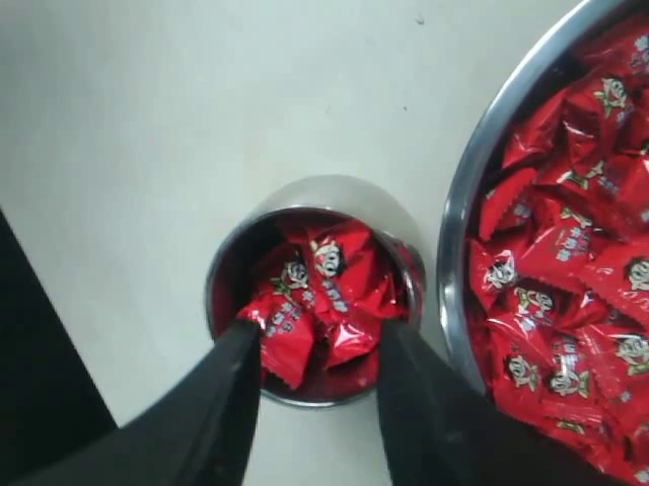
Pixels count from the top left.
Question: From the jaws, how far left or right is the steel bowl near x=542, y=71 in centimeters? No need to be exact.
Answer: Right by 7 cm

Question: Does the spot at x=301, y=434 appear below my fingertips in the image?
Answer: Yes

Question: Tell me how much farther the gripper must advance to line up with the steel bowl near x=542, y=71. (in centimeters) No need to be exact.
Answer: 7 cm

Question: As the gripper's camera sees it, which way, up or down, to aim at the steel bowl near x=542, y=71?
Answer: Up

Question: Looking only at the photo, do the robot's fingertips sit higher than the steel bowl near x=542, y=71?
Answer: No

